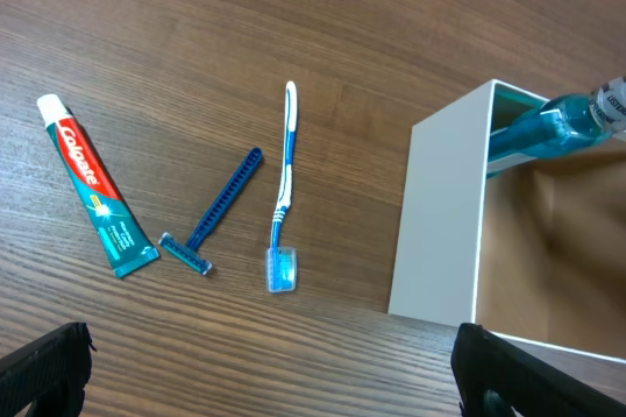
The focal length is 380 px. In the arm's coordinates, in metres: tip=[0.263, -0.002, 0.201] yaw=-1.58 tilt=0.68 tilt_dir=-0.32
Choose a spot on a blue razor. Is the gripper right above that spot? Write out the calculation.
Blue razor: at (218, 210)
Spot straight below the gripper: (206, 298)
Offset right in the picture ≈ 0.006 m
Offset up in the picture ≈ 0.070 m
Picture right, in the arm's axes = (cos(yaw), sin(yaw)) = (cos(-1.58), sin(-1.58)) = (-0.009, -1.000)
Picture up, in the arm's axes = (-sin(yaw), cos(yaw)) = (1.000, -0.009)
Move = offset right × picture right + offset up × picture up = 0.006 × (-0.009, -1.000) + 0.070 × (1.000, -0.009) = (0.070, -0.007) m
New position = tip + move = (0.263, -0.002) + (0.070, -0.007) = (0.333, -0.009) m
Length of the move = √(0.070² + (-0.007)²) = 0.070 m
Lined up (within 0.02 m)? 0.070 ≥ 0.02, so no
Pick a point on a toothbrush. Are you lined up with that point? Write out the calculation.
Toothbrush: at (284, 172)
Spot straight below the gripper: (206, 298)
Offset right in the picture ≈ 0.062 m
Offset up in the picture ≈ 0.106 m
Picture right, in the arm's axes = (cos(yaw), sin(yaw)) = (cos(-1.58), sin(-1.58)) = (-0.009, -1.000)
Picture up, in the arm's axes = (-sin(yaw), cos(yaw)) = (1.000, -0.009)
Move = offset right × picture right + offset up × picture up = 0.062 × (-0.009, -1.000) + 0.106 × (1.000, -0.009) = (0.105, -0.063) m
New position = tip + move = (0.263, -0.002) + (0.105, -0.063) = (0.368, -0.065) m
Length of the move = √(0.105² + (-0.063)²) = 0.122 m
Lined up (within 0.02 m)? 0.122 ≥ 0.02, so no
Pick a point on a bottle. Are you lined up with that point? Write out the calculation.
Bottle: at (535, 124)
Spot straight below the gripper: (206, 298)
Offset right in the picture ≈ 0.208 m
Offset up in the picture ≈ 0.121 m
Picture right, in the arm's axes = (cos(yaw), sin(yaw)) = (cos(-1.58), sin(-1.58)) = (-0.009, -1.000)
Picture up, in the arm's axes = (-sin(yaw), cos(yaw)) = (1.000, -0.009)
Move = offset right × picture right + offset up × picture up = 0.208 × (-0.009, -1.000) + 0.121 × (1.000, -0.009) = (0.119, -0.209) m
New position = tip + move = (0.263, -0.002) + (0.119, -0.209) = (0.382, -0.211) m
Length of the move = √(0.119² + (-0.209)²) = 0.241 m
Lined up (within 0.02 m)? 0.241 ≥ 0.02, so no
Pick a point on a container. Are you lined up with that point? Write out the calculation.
Container: at (436, 219)
Spot straight below the gripper: (206, 298)
Offset right in the picture ≈ 0.175 m
Offset up in the picture ≈ 0.063 m
Picture right, in the arm's axes = (cos(yaw), sin(yaw)) = (cos(-1.58), sin(-1.58)) = (-0.009, -1.000)
Picture up, in the arm's axes = (-sin(yaw), cos(yaw)) = (1.000, -0.009)
Move = offset right × picture right + offset up × picture up = 0.175 × (-0.009, -1.000) + 0.063 × (1.000, -0.009) = (0.061, -0.176) m
New position = tip + move = (0.263, -0.002) + (0.061, -0.176) = (0.324, -0.178) m
Length of the move = √(0.061² + (-0.176)²) = 0.186 m
Lined up (within 0.02 m)? 0.186 ≥ 0.02, so no
